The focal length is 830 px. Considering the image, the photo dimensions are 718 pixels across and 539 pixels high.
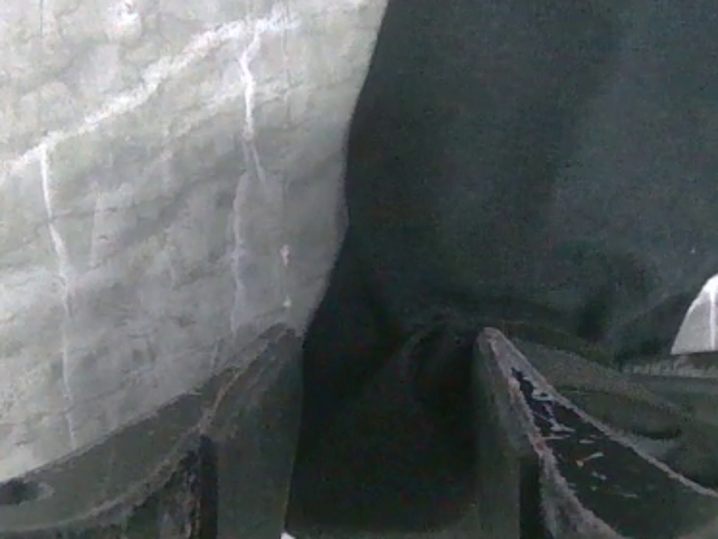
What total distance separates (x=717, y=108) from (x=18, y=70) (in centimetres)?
12.4

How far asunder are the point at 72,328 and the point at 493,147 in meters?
0.076

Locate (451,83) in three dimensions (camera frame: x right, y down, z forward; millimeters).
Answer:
(16, -32, 139)

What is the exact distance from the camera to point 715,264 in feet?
0.574

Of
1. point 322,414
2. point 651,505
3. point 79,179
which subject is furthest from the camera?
point 322,414

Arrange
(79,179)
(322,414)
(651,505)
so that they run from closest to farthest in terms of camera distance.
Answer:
1. (651,505)
2. (79,179)
3. (322,414)

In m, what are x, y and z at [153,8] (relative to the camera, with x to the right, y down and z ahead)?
(-0.031, -0.039, 0.126)

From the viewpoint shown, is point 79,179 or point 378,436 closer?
point 79,179

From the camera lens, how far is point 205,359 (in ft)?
0.486

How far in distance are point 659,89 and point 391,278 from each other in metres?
0.061

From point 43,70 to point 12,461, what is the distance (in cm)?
6.2

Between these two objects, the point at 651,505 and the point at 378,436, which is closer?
the point at 651,505

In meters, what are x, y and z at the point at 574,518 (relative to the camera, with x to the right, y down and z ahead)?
(0.018, 0.020, 0.067)

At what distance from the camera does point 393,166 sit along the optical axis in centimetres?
14.3

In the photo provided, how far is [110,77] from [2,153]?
0.062ft

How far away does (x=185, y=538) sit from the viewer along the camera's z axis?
0.263 feet

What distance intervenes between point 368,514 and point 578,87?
8.5 cm

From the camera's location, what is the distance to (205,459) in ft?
0.291

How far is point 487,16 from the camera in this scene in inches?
5.45

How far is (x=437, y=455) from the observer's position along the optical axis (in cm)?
15.1

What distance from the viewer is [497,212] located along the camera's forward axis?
147 millimetres

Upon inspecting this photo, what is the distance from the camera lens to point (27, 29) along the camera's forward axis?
0.119 m
